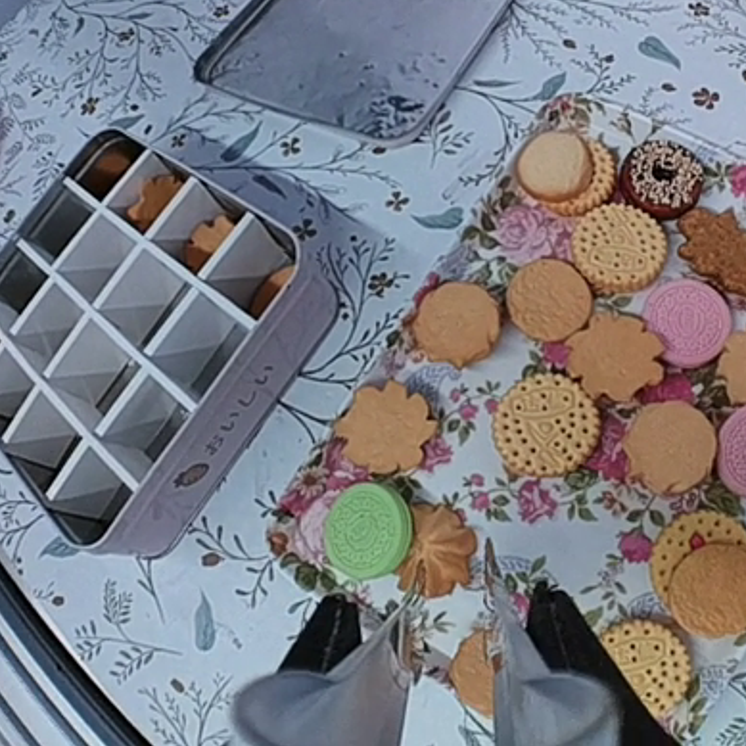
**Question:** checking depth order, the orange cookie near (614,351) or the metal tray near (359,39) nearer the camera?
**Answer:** The orange cookie.

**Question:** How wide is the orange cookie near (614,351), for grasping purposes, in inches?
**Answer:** 1.6 inches.

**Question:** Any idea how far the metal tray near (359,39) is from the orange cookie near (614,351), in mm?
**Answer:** 267 millimetres.

